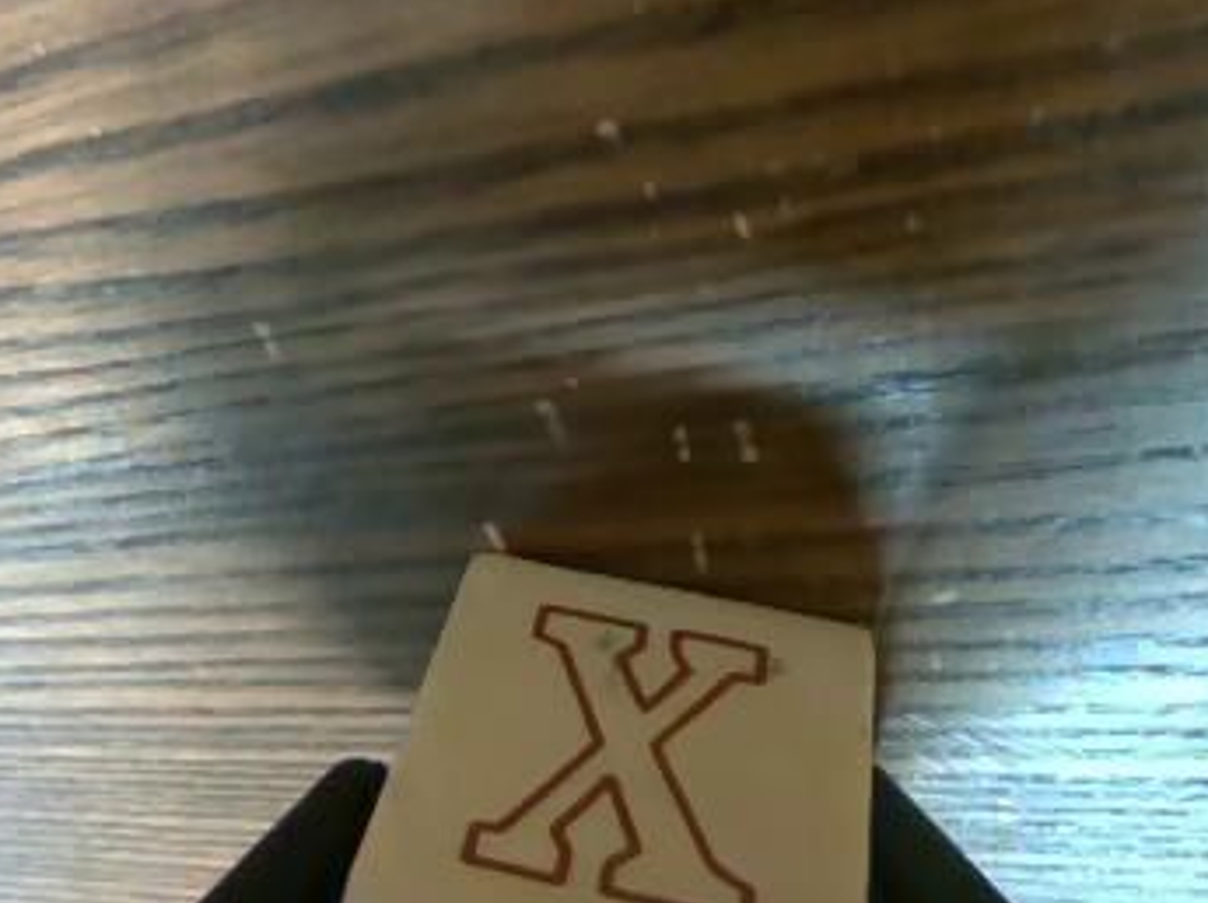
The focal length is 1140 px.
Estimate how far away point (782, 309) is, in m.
0.067
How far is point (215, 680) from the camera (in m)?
0.110
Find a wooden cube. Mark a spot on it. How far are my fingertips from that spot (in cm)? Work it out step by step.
Where the fingertips would meet: at (570, 825), depth ≈ 9.5 cm
Wooden cube: at (604, 897), depth ≈ 6.9 cm
Forward = object depth - fingertip depth = 6.9 - 9.5 = -2.6 cm
Right of the fingertips ≈ 0.2 cm
Down from the fingertips ≈ -0.5 cm
Straight-line distance = √(forward² + right² + down²) = √((-2.6)² + 0.2² + (-0.5)²) = 2.7 cm
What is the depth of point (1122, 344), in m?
0.063
